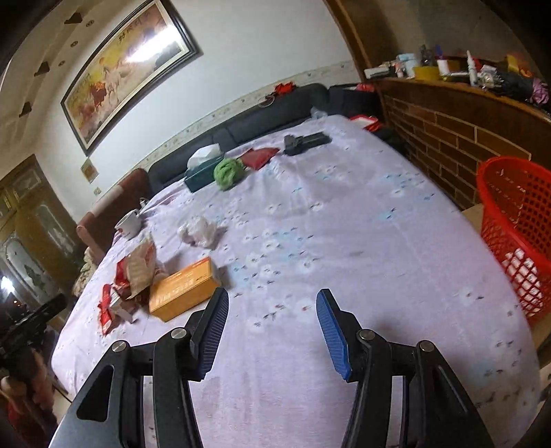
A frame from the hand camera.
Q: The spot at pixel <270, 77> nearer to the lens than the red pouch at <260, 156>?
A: No.
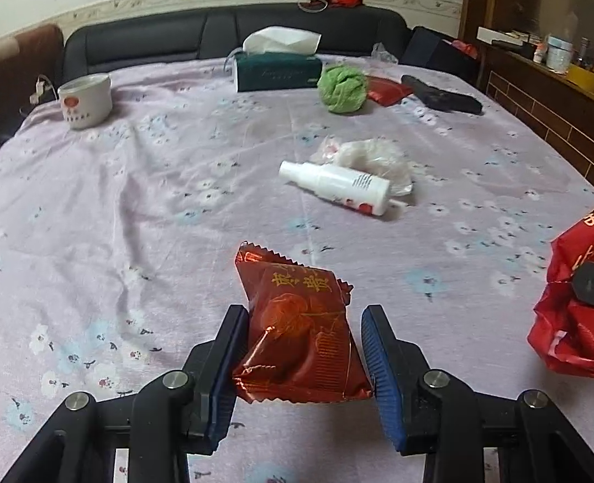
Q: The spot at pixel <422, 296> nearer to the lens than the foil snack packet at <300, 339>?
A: No.
